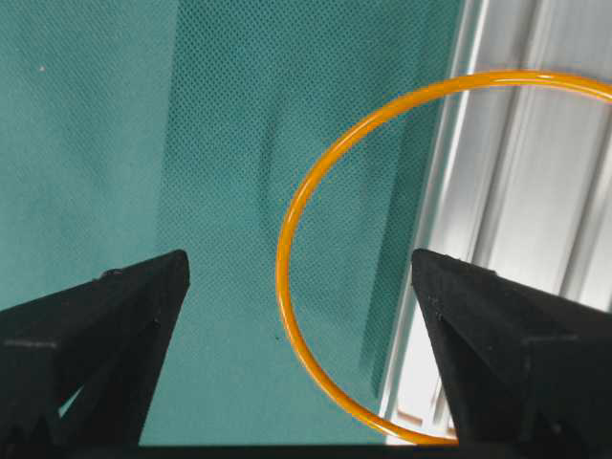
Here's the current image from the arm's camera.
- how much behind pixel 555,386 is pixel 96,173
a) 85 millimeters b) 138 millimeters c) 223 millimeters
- b
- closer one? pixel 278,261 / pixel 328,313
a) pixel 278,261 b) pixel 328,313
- a
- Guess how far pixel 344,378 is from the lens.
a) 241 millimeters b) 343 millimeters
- a
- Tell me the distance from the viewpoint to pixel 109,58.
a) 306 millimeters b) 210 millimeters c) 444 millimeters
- b
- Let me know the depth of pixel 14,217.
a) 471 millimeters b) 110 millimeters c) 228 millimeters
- c
